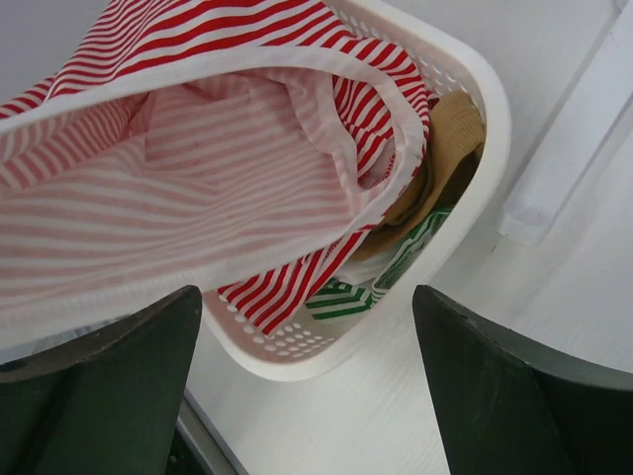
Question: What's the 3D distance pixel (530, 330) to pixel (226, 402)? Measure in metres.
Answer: I'd say 0.267m.

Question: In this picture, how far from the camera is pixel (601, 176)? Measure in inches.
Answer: Approximately 9.5in.

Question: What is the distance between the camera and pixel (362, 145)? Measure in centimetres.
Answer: Its depth is about 24.8cm.

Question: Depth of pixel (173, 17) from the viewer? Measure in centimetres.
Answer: It's roughly 20.4cm from the lens.

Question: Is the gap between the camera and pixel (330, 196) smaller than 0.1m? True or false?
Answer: false

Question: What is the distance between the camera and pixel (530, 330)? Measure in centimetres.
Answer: About 24.5cm.

